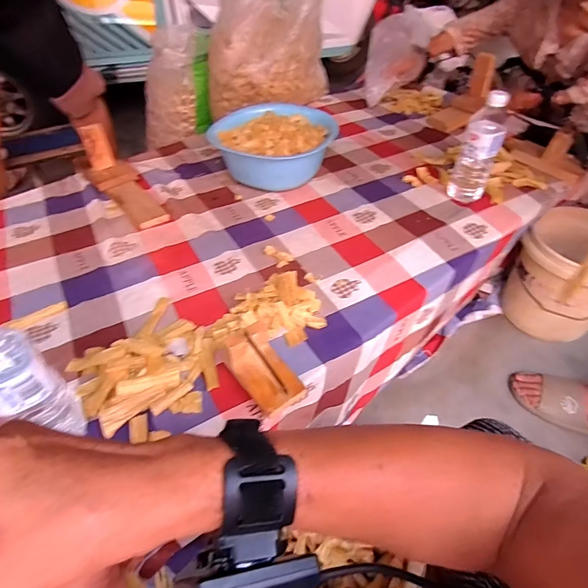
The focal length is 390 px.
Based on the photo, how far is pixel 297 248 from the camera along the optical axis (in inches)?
28.99

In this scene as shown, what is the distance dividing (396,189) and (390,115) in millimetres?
394

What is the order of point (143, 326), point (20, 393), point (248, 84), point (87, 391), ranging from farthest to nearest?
1. point (248, 84)
2. point (143, 326)
3. point (87, 391)
4. point (20, 393)

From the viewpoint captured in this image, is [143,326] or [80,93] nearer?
[143,326]

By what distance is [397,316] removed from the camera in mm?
627

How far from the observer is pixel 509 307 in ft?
3.572

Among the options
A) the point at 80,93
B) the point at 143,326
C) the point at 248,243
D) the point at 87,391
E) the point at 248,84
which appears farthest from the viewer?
the point at 80,93

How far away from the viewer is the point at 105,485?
168 millimetres

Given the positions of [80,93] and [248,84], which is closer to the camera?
[248,84]

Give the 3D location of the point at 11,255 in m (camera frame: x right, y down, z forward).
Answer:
(-0.520, -0.071, 0.722)

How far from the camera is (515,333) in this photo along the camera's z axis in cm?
104.5

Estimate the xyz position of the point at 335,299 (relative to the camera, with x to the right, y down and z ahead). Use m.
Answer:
(0.068, 0.010, 0.639)

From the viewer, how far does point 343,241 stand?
0.744 m

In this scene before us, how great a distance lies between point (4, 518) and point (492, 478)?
236mm

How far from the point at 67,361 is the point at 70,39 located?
1.081m

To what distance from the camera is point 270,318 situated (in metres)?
0.586

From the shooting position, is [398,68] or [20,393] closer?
[20,393]

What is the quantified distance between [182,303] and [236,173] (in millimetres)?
366

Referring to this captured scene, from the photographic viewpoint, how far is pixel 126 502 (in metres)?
0.166

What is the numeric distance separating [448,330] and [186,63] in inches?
42.58

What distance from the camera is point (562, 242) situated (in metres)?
1.008

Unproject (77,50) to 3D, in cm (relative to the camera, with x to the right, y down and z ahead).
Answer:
(-65.4, -73.5, 118.4)

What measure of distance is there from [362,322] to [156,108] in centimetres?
110.8
